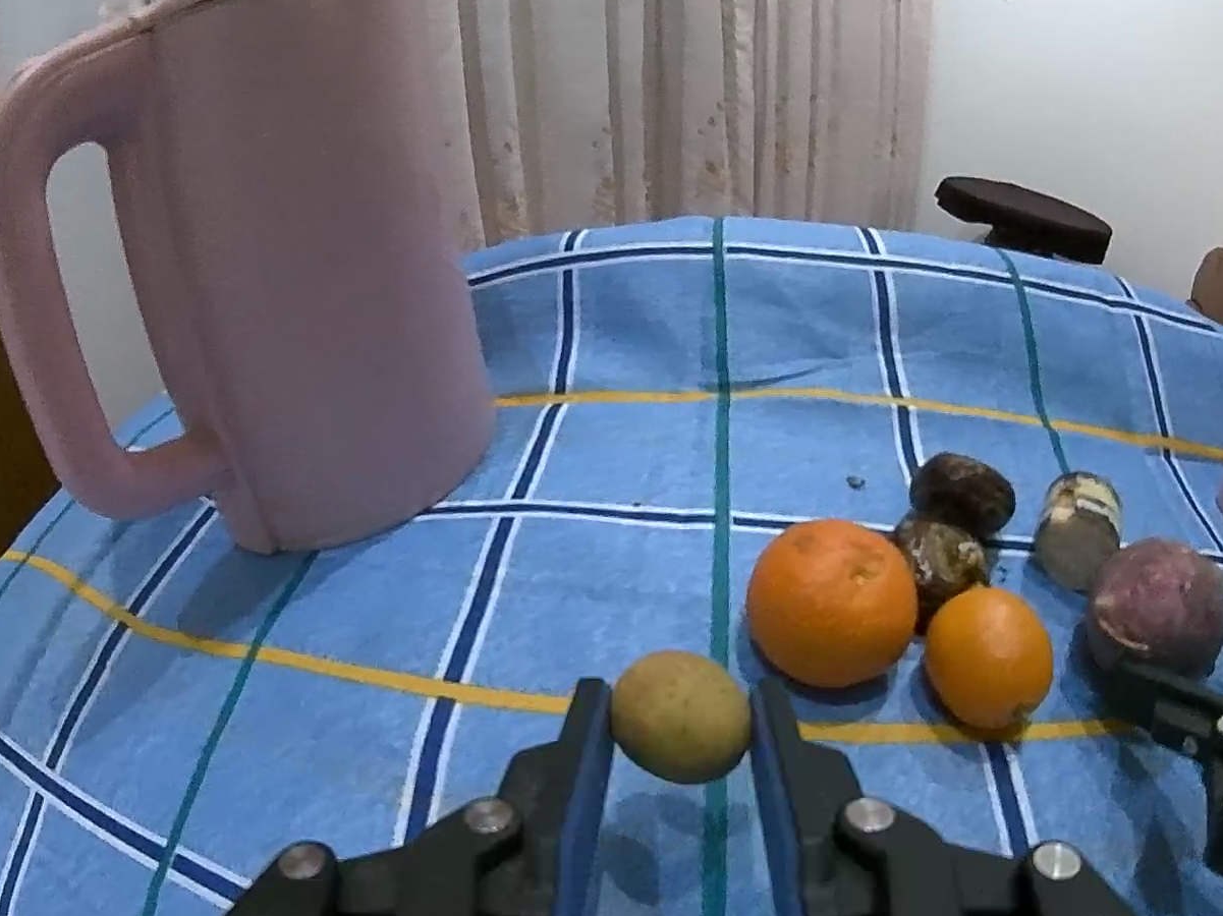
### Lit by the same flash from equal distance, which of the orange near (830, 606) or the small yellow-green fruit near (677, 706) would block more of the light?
the orange

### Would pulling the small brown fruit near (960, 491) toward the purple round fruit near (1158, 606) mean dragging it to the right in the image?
yes

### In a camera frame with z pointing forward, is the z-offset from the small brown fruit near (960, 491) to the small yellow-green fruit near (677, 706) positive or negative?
negative

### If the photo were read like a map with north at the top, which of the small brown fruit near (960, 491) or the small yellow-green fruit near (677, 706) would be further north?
the small brown fruit

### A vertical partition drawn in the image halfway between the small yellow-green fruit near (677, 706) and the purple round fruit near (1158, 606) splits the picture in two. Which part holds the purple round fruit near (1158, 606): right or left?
right

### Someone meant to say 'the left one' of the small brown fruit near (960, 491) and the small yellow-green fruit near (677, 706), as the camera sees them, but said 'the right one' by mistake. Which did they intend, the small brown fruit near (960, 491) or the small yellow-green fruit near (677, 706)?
the small yellow-green fruit

